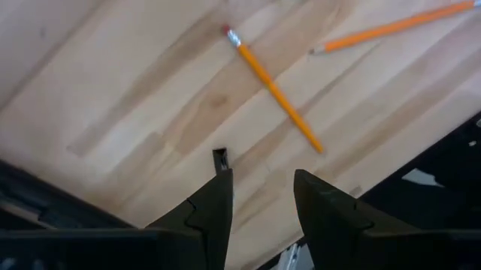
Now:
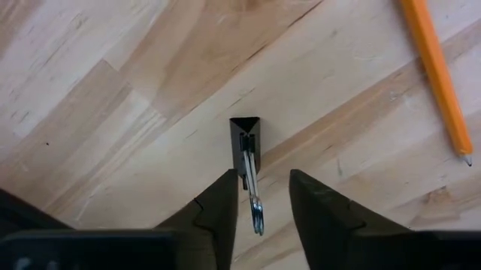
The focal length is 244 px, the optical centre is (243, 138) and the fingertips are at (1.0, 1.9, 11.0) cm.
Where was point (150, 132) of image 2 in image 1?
[174, 161]
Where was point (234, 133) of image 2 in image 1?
[215, 156]
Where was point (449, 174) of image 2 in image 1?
[318, 163]
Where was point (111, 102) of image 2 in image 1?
[155, 149]
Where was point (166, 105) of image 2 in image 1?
[182, 147]
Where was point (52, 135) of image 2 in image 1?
[124, 168]
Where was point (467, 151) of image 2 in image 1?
[321, 152]
